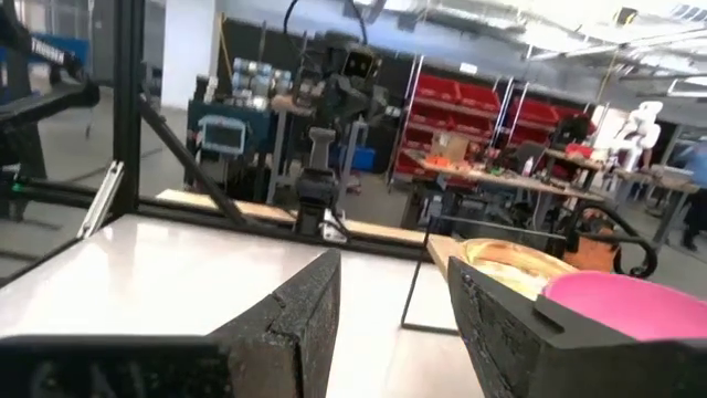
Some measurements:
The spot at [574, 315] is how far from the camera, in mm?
65 mm
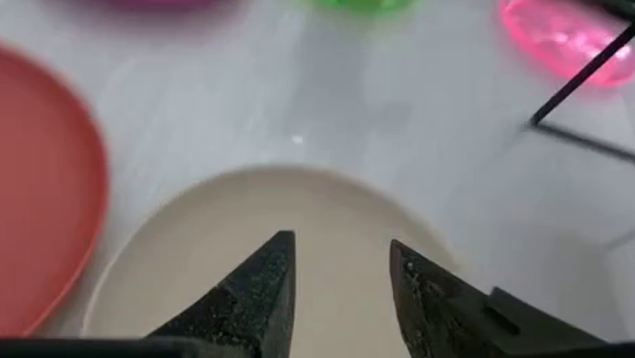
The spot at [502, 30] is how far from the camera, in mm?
453 mm
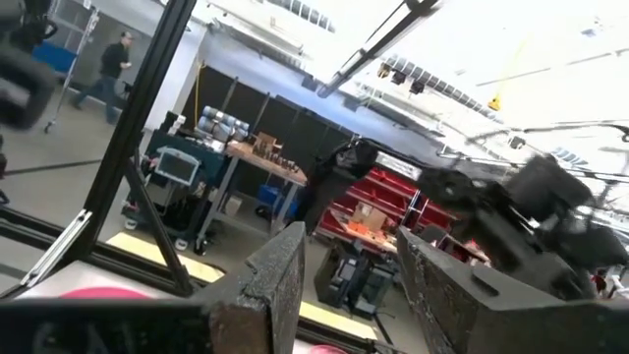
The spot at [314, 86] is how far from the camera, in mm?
4769 mm
